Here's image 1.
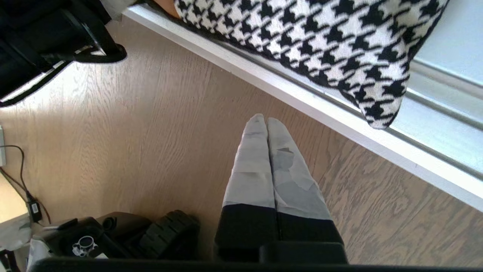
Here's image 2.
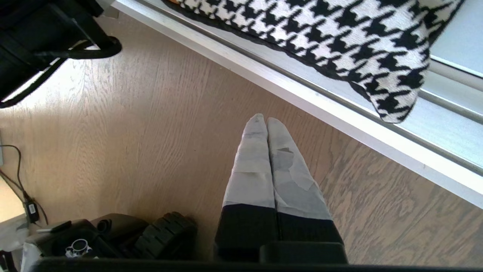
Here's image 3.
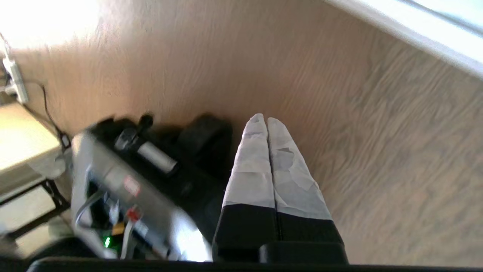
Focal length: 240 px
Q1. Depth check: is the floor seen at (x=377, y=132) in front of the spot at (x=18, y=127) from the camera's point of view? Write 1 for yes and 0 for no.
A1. 1

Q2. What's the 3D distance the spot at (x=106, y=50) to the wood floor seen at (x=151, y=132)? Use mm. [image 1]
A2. 331 mm

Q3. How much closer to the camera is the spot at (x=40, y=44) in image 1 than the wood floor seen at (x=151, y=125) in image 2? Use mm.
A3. 321 mm

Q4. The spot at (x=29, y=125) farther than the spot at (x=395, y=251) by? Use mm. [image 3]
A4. 750 mm

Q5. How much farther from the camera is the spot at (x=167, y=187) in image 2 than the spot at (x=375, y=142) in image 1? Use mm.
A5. 294 mm

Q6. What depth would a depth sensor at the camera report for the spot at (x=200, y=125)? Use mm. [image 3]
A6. 493 mm

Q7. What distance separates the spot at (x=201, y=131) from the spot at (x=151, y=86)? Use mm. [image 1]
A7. 160 mm

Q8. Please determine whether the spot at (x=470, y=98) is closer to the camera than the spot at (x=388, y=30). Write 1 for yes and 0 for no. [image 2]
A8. 0

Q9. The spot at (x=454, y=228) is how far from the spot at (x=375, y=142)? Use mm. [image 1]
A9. 167 mm

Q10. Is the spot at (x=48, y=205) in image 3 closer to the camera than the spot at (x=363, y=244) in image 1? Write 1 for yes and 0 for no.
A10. 0

